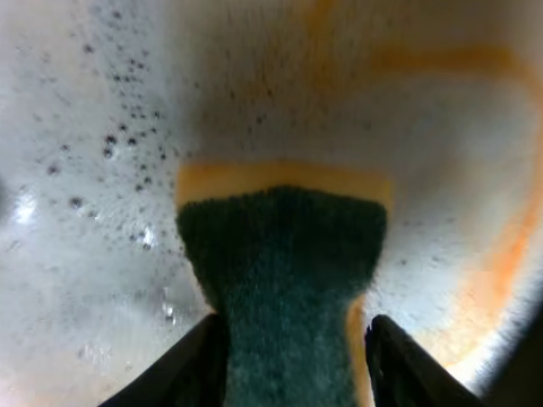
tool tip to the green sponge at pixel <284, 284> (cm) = 1.6
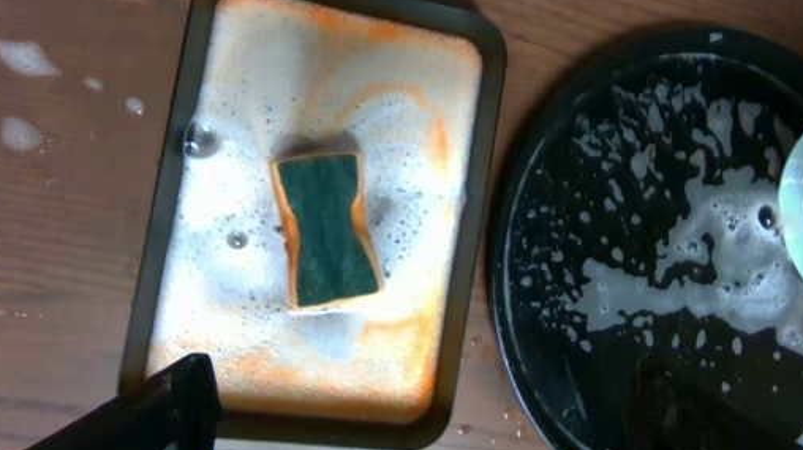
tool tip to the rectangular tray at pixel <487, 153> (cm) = 26.6
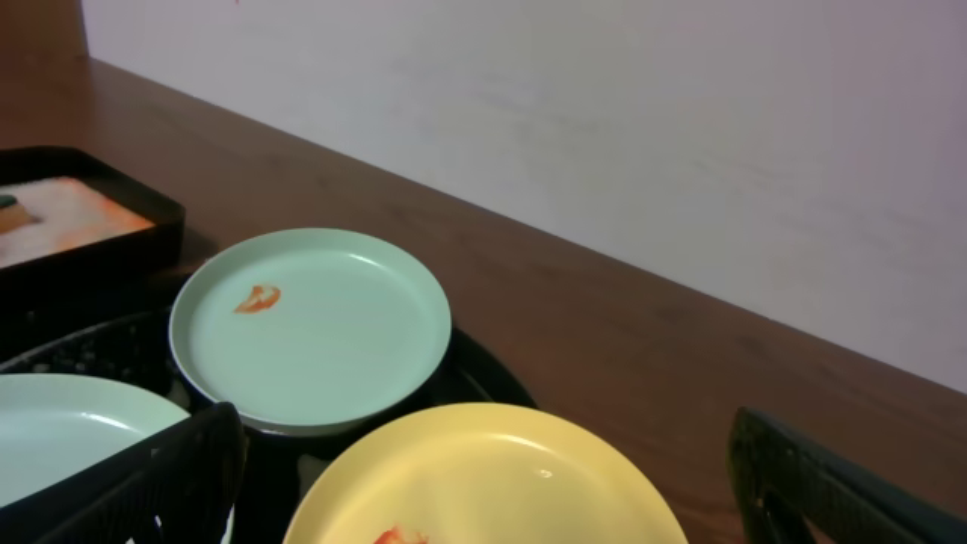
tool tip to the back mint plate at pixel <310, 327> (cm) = 28.2
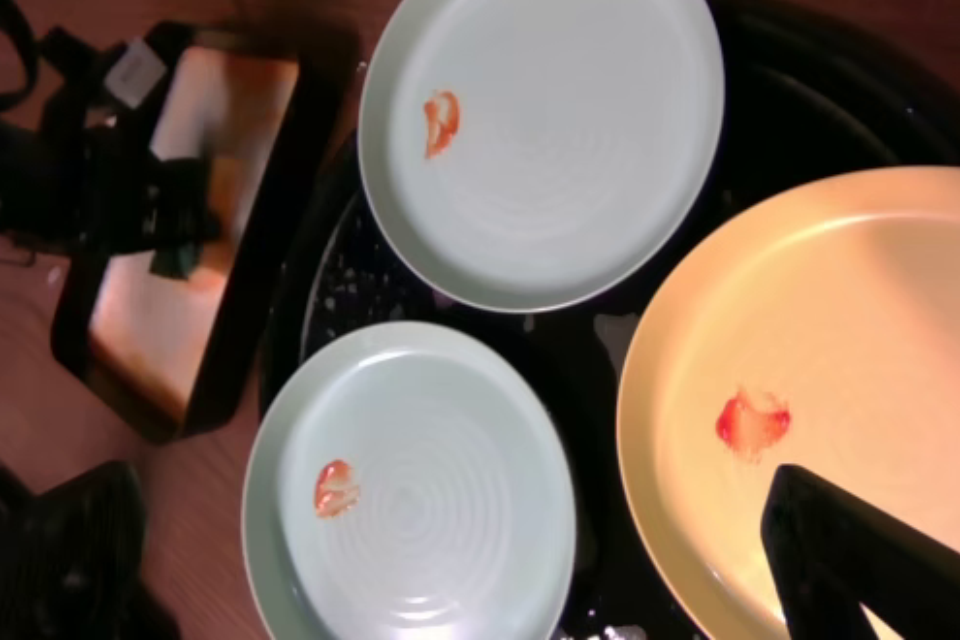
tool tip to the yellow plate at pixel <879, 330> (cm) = 20.2
